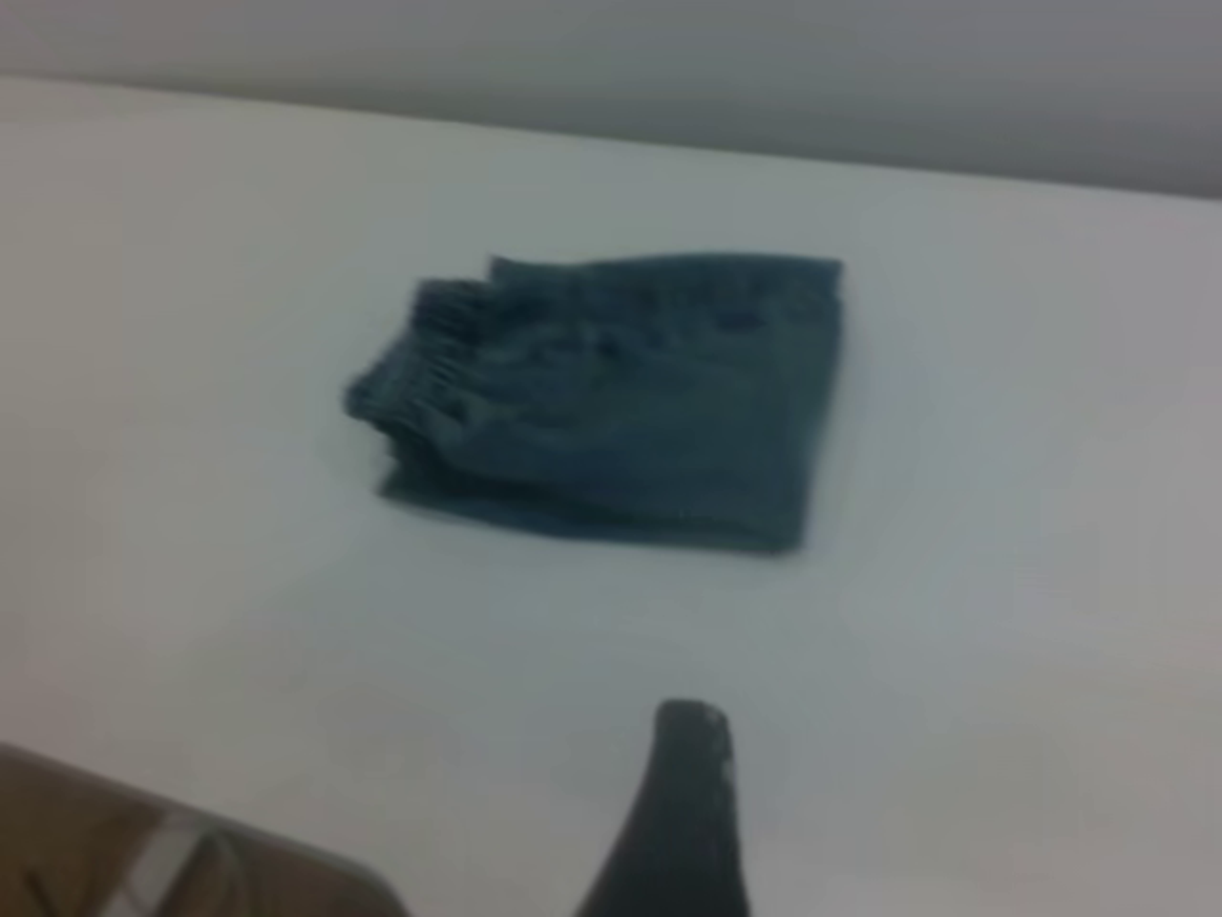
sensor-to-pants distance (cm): 67.2
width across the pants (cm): 27.0
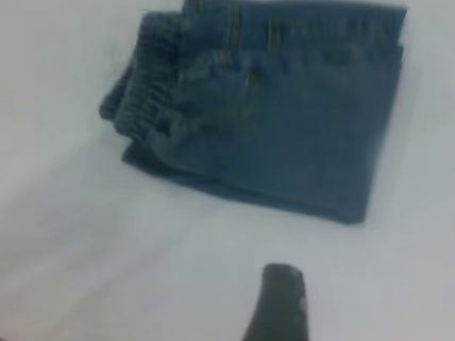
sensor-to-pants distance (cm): 62.6
